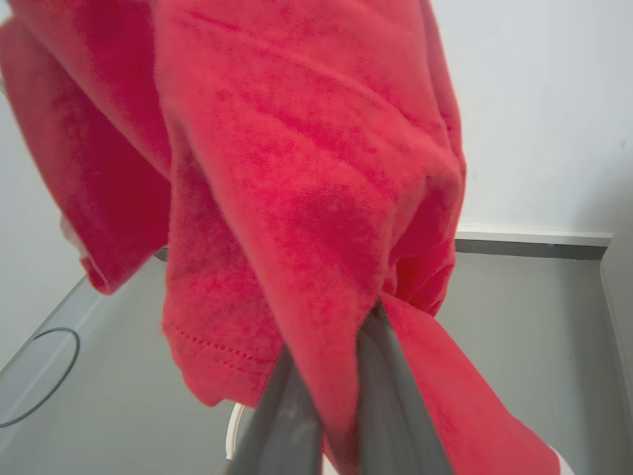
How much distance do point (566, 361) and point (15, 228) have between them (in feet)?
3.419

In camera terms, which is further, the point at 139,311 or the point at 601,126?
the point at 139,311

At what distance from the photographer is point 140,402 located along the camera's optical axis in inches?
24.58

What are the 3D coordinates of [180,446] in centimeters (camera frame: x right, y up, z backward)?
(-21.8, -33.9, -54.2)

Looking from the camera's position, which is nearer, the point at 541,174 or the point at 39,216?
the point at 541,174

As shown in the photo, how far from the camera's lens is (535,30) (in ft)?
1.186

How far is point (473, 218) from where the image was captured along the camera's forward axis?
0.582 metres

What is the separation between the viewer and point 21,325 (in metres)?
0.709

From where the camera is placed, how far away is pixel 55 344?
783 millimetres

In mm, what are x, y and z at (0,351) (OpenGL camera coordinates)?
(-620, -224, -673)

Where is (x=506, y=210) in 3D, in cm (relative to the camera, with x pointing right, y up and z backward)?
(33.9, 4.9, -54.5)

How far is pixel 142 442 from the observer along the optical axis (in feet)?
1.863

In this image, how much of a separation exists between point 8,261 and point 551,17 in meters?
1.009

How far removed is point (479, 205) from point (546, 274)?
0.180 meters

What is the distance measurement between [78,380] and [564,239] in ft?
3.257

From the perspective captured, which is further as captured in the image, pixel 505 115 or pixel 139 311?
pixel 139 311

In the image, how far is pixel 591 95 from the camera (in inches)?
15.00

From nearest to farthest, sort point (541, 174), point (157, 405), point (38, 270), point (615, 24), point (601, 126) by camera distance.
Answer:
1. point (615, 24)
2. point (601, 126)
3. point (541, 174)
4. point (157, 405)
5. point (38, 270)

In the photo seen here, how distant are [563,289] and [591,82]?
33.7cm

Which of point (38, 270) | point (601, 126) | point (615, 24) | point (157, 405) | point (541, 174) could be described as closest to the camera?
point (615, 24)

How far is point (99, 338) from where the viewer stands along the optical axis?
2.546 feet

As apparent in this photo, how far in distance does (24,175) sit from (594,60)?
3.365 ft

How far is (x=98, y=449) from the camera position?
581 millimetres
